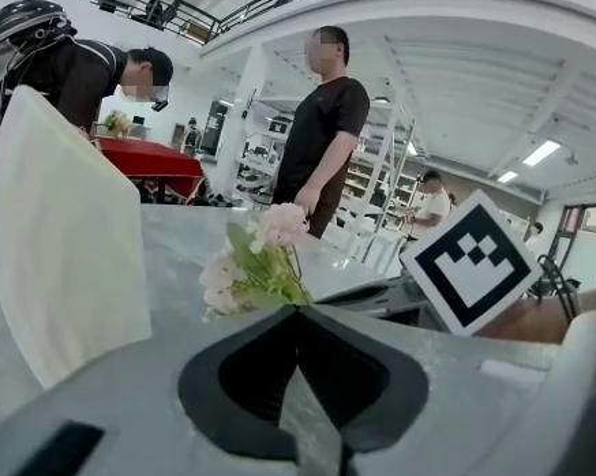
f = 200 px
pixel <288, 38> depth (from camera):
1.76 m
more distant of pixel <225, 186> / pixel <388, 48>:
Pixel <225, 186>
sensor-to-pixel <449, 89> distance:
2.06 m
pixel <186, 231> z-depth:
0.41 m
